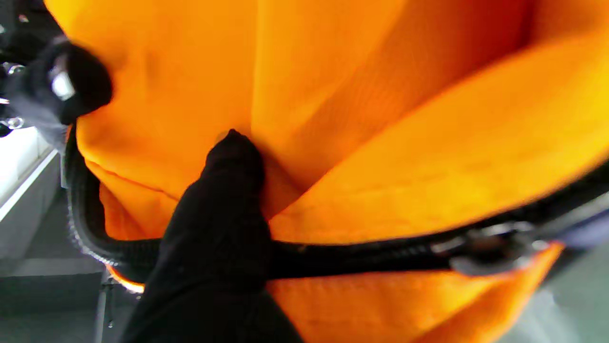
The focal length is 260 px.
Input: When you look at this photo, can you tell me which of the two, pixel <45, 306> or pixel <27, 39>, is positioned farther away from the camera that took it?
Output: pixel <45, 306>
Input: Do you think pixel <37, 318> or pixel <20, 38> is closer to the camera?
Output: pixel <20, 38>
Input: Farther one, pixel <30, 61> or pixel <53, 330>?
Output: pixel <53, 330>
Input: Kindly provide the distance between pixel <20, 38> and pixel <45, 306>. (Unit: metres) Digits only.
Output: 2.80
